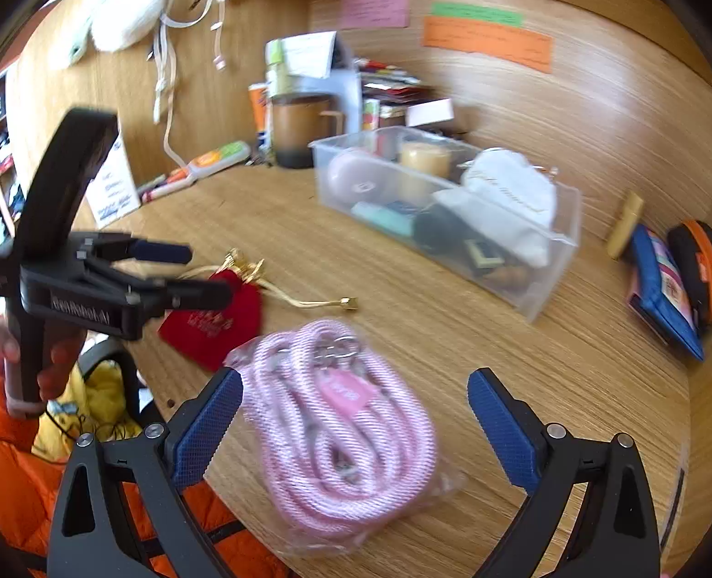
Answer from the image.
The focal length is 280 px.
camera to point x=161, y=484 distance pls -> approx. 4.1cm
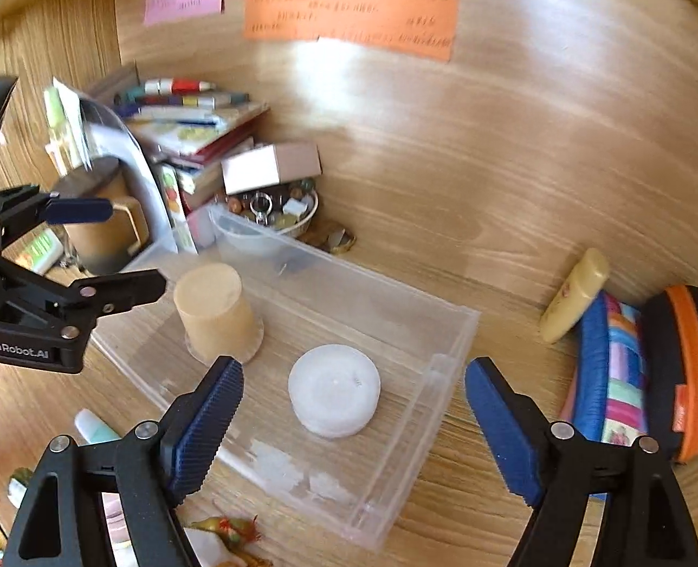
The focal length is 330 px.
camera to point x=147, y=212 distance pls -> approx. 32.2cm
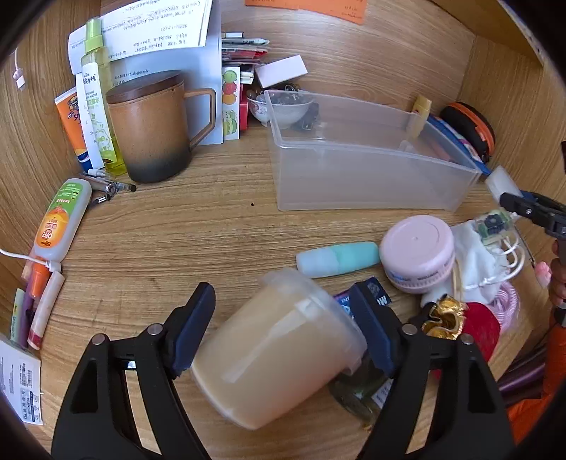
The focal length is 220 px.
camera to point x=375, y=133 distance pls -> approx. 30.7cm
